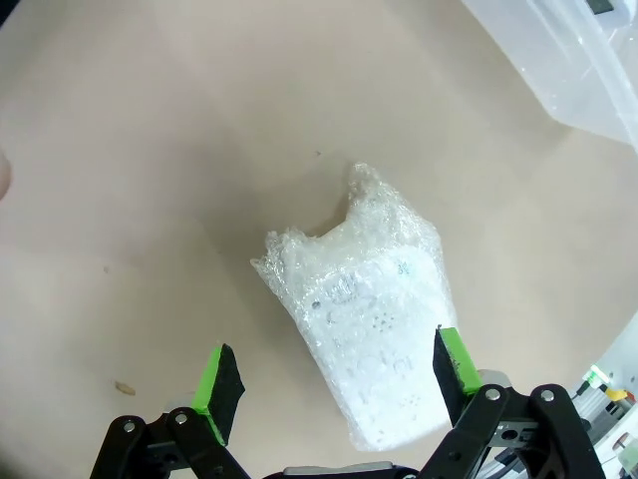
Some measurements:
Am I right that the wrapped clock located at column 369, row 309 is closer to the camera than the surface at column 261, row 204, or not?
yes
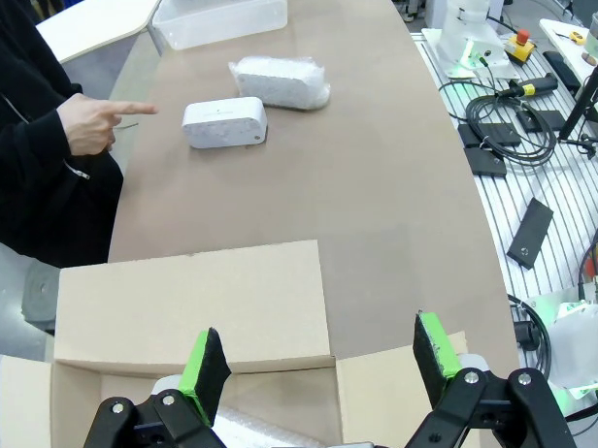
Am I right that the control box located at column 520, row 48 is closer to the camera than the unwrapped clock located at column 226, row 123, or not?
no
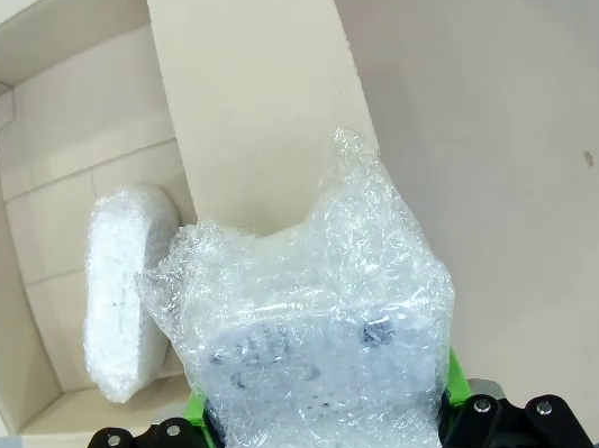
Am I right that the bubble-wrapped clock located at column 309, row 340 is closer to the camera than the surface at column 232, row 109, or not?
yes
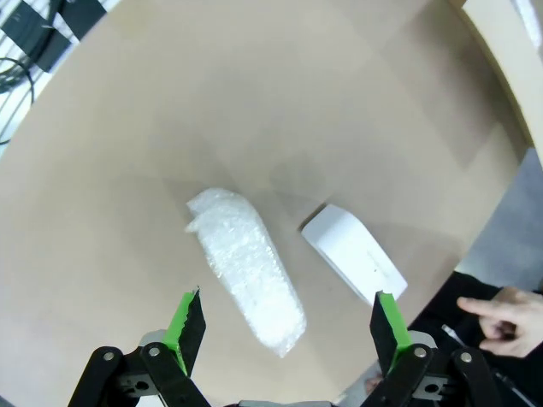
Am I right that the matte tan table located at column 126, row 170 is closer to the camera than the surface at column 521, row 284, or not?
yes
